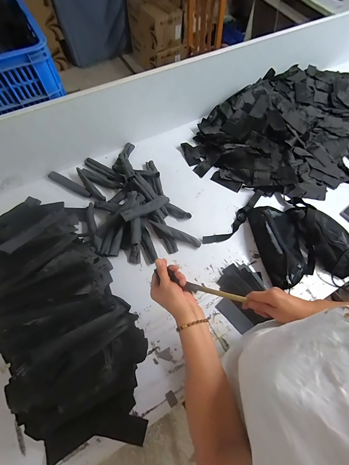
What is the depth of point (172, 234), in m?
0.715
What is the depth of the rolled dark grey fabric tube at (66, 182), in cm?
81.2
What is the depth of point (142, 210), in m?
0.708
